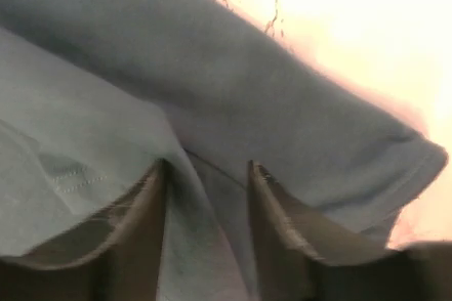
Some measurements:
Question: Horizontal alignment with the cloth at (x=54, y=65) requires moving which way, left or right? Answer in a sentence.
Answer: For alignment with the cloth at (x=54, y=65), the direction of travel is left.

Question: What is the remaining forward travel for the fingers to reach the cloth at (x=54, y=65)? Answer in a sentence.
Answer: In the pointing direction, the distance still to close between the jaws and the cloth at (x=54, y=65) is 4.4 centimeters.

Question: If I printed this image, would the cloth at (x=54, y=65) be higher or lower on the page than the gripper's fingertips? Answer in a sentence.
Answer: The cloth at (x=54, y=65) is higher in the image.

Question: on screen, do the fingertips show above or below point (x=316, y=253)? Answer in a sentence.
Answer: In the camera image, the fingertips are above point (x=316, y=253).

